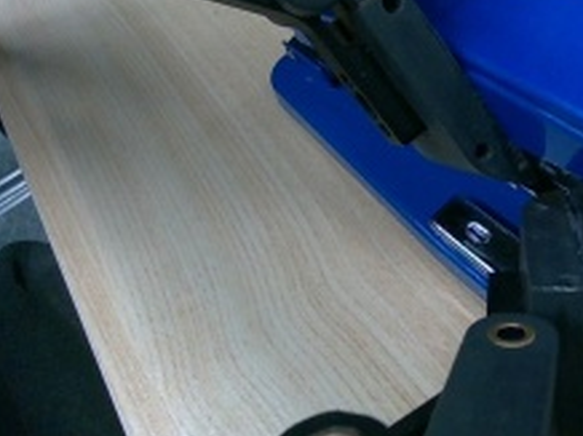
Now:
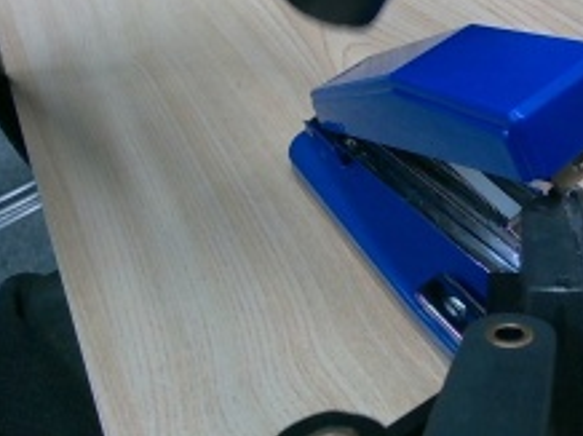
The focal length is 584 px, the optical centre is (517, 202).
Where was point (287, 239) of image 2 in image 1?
[285, 169]
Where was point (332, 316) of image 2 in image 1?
[344, 246]
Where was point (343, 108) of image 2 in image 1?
moved
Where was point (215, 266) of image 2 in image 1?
[210, 204]
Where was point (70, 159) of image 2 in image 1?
[42, 107]
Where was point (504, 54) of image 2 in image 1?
moved
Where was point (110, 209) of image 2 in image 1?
[91, 156]
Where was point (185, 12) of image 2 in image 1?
out of view
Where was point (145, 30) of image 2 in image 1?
out of view
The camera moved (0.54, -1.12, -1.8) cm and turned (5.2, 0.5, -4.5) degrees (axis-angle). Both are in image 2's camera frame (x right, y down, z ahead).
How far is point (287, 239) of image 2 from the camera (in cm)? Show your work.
Match in image 1: (285, 169)
Lens distortion: small
Corrected for the turn = (285, 169) rotated by (-5.2, -0.5, 4.5) degrees = (281, 204)
Disparity in y = 204 - 239 = -35 px
Pixels from centre = 204 - 202 = 2 px
Depth = (focal length * move down - pixels from centre * move ahead) / disparity = (584 * (-1.12) - 2 * (-1.8)) / (-35) = (-654.08 - (-3.6)) / (-35) = -650.48 / (-35) = 18.6 cm
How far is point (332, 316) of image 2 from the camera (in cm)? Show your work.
Match in image 1: (344, 246)
Lens distortion: small
Corrected for the turn = (344, 246) rotated by (-5.2, -0.5, 4.5) degrees = (332, 286)
Disparity in y = 286 - 316 = -30 px
Pixels from centre = 286 - 202 = 84 px
Depth = (focal length * move down - pixels from centre * move ahead) / disparity = (584 * (-1.12) - 84 * (-1.8)) / (-30) = (-654.08 - (-151.2)) / (-30) = -502.88 / (-30) = 16.8 cm
